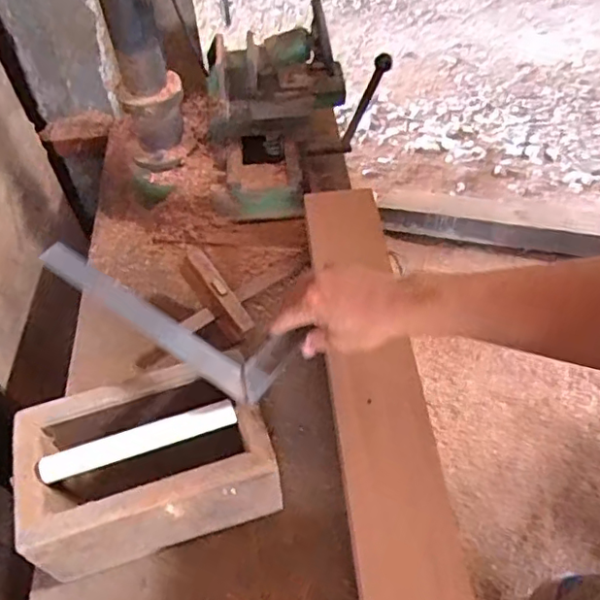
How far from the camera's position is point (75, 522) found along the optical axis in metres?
0.546

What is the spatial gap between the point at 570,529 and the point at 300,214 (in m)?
1.014

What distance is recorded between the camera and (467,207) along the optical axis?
1.900 meters

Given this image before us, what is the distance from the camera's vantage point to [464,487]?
1440mm

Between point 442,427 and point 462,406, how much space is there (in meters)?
0.097

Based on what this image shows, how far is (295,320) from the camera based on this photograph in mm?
598

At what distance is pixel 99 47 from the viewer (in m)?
1.039

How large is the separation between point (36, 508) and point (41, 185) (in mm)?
668

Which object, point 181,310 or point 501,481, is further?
point 501,481

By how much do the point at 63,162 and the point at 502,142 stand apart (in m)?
1.748

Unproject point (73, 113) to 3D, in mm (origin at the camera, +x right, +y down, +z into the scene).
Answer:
(-432, -356, 1120)

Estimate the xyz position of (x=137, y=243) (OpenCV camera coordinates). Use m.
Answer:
(-0.260, -0.091, 0.940)

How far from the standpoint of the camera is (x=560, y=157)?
7.458ft

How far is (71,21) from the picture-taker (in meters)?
1.003

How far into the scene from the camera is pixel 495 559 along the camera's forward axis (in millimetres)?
1336

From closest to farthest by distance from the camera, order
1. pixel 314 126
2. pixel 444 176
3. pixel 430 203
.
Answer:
1. pixel 314 126
2. pixel 430 203
3. pixel 444 176

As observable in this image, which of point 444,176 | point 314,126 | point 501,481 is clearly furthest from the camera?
point 444,176

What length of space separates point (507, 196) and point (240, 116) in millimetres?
1449

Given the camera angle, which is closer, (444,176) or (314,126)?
(314,126)

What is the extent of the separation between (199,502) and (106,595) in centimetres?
16.1

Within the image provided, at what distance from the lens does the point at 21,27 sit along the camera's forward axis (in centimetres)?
101.5

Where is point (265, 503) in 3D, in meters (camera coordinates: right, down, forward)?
(-0.038, 0.225, 0.649)

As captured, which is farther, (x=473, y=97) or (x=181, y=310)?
(x=473, y=97)
